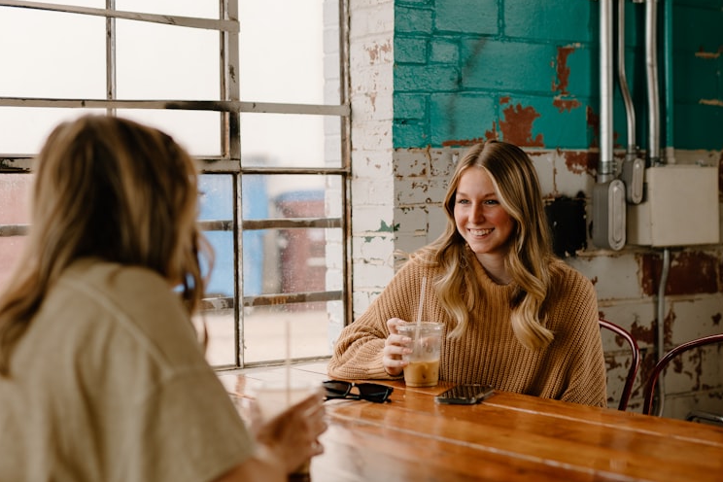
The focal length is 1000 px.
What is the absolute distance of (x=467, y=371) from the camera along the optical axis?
256 centimetres

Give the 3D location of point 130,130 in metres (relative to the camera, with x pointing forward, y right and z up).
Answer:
(1.41, -0.32, 0.16)

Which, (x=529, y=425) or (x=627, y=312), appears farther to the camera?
(x=627, y=312)

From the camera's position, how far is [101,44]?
287cm

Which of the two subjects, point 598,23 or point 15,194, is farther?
point 598,23

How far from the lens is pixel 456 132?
317 centimetres

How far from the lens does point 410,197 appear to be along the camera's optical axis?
311 centimetres

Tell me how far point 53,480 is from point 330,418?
832 mm

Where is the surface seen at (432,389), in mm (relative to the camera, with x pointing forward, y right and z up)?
(2334, 166, -345)

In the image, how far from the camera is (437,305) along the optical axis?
8.66 feet

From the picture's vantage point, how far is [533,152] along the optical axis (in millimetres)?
3308

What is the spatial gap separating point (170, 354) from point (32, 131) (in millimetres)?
1701

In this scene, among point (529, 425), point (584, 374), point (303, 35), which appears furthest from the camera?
point (303, 35)

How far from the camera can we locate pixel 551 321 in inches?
101

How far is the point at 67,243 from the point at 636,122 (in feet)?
8.49

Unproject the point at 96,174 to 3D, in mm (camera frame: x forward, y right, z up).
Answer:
(1377, -365, 92)

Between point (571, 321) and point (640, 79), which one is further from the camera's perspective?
point (640, 79)

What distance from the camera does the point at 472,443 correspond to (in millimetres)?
1805

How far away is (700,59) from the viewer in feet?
12.0

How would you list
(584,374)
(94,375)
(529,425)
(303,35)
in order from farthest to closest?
(303,35), (584,374), (529,425), (94,375)

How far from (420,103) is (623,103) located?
0.83 metres

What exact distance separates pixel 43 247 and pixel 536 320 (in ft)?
4.77

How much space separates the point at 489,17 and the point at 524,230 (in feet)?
3.01
